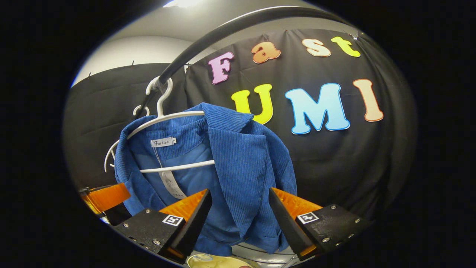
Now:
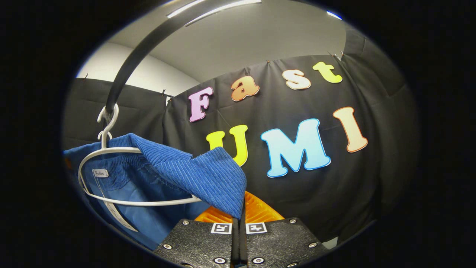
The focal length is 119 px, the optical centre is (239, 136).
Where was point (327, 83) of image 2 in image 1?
[346, 55]
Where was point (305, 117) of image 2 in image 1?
[327, 81]
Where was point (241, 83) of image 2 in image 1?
[261, 48]
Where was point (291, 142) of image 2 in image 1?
[314, 102]
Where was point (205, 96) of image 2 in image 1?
[225, 60]
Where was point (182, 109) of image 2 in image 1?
[202, 74]
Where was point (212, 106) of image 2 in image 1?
[234, 68]
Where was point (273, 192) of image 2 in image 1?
[297, 149]
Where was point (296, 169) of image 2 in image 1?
[318, 128]
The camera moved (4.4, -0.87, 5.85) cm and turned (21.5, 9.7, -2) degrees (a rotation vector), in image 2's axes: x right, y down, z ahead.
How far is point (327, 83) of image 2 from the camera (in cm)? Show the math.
Match in image 1: (346, 55)
Lens distortion: too large to triangulate
Depth by eye ~ 58.3 cm
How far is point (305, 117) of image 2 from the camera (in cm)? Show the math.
Match in image 1: (327, 81)
Lens distortion: too large to triangulate
Depth by eye ~ 62.8 cm
